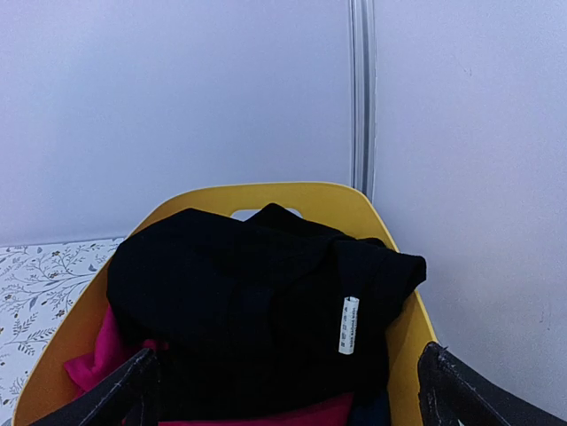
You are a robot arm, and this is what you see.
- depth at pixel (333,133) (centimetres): 46
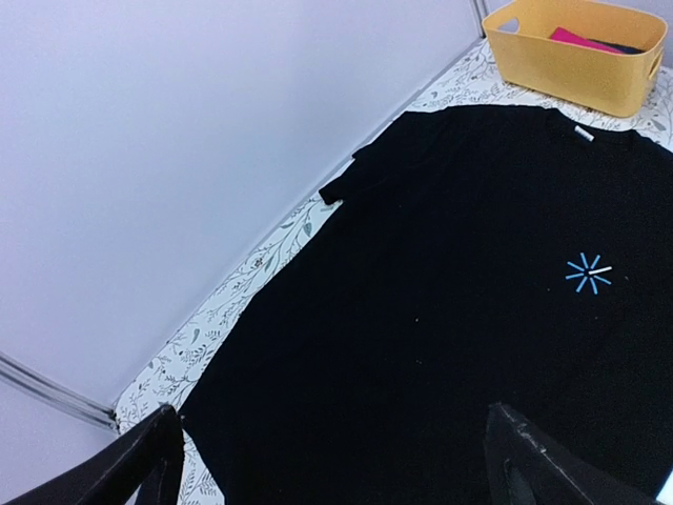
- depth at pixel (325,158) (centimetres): 61
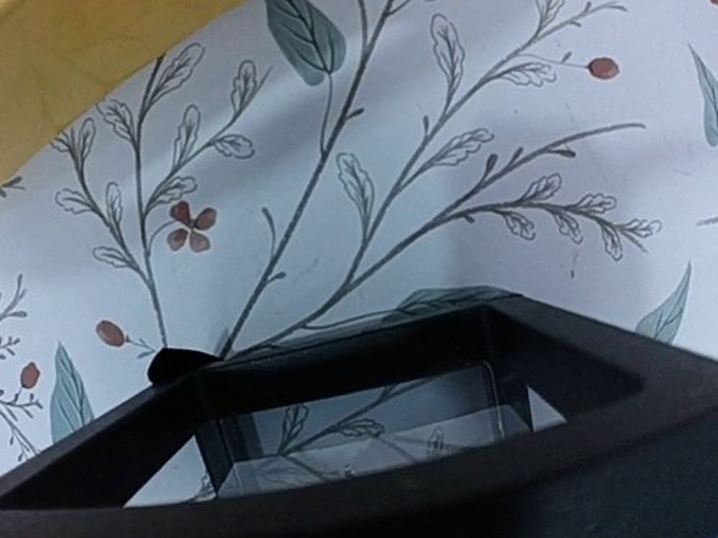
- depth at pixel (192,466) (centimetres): 11
